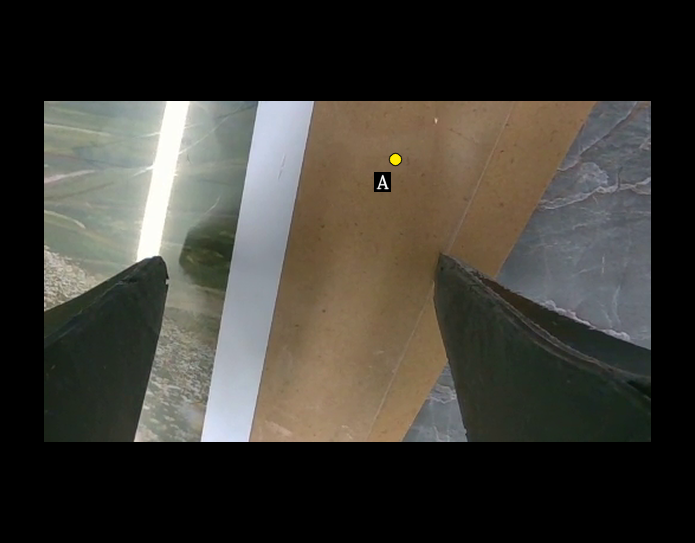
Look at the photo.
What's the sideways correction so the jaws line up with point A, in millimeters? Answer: right 29
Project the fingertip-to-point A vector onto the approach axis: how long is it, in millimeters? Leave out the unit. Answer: 26
